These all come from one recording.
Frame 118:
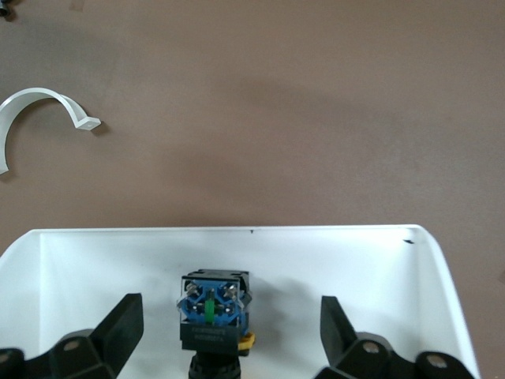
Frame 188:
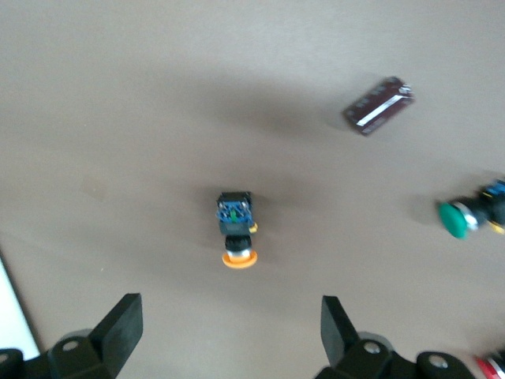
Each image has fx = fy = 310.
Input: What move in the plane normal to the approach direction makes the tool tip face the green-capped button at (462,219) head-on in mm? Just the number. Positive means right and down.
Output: [214, -17]
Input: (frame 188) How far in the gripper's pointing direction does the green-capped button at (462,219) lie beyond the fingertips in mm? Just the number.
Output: 131
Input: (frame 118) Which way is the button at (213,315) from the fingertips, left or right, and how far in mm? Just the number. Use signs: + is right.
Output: -12
